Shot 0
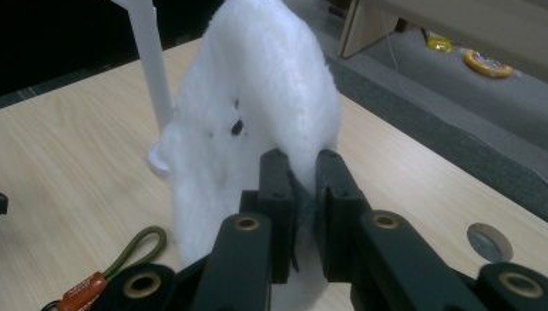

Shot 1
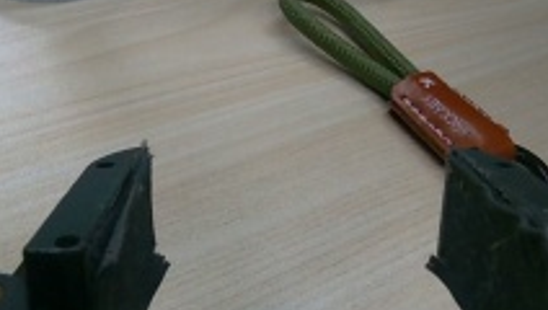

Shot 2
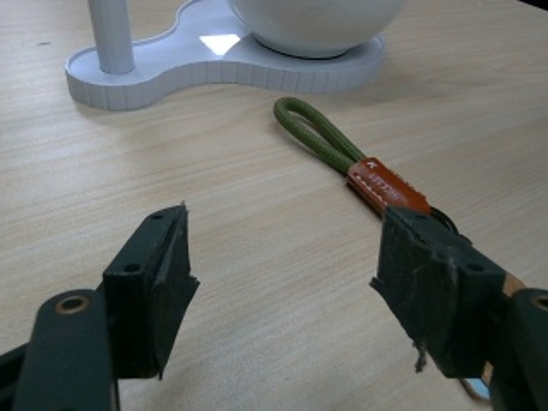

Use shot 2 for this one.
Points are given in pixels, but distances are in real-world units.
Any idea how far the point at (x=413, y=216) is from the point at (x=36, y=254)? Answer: 5.1 inches
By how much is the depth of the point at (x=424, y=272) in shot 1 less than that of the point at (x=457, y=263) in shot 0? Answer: 7.2 inches
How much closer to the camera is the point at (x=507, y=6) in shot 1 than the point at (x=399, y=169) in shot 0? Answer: 6.0 inches
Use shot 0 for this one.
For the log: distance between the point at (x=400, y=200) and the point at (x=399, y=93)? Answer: 60.9 inches
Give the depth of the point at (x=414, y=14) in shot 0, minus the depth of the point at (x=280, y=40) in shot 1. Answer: 50.7 inches
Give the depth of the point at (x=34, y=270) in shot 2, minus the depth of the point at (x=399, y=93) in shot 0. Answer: -64.3 inches
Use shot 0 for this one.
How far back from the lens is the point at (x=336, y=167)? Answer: 3.5 inches
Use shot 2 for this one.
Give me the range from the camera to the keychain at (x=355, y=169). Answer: 7.3 inches
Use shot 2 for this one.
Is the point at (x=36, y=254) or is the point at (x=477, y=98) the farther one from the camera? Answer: the point at (x=477, y=98)
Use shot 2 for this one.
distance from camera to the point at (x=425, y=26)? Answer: 15.6 inches
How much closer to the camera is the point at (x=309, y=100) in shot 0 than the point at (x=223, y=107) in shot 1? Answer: 3.3 inches
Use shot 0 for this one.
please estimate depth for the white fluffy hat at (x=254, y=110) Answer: 4.4 inches
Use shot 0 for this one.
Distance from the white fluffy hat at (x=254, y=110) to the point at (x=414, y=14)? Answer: 66.4 inches
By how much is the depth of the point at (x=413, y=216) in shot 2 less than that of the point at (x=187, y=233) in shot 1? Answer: 2.0 inches
